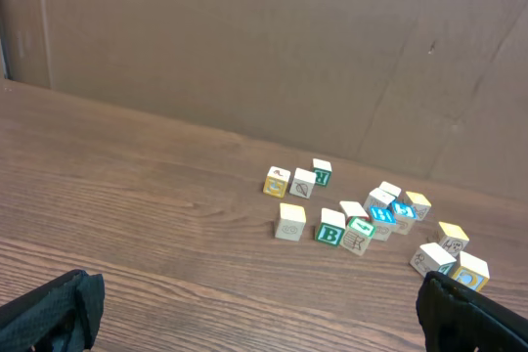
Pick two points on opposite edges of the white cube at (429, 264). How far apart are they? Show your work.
Physical span: about 3.9 cm
Endpoints: (421, 274), (442, 249)
Span in pixels = sqrt((442 - 421)^2 + (274 - 249)^2) = 33 px
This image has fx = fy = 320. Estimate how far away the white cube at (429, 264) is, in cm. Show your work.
Distance = focal length * physical span / span in pixels = 320 * 3.9 / 33 = 37.8 cm
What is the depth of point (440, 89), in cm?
54.8
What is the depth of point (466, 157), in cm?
59.8
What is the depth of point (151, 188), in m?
0.415
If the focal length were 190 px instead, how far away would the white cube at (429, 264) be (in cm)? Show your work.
Distance = focal length * physical span / span in pixels = 190 * 3.9 / 33 = 22.5 cm
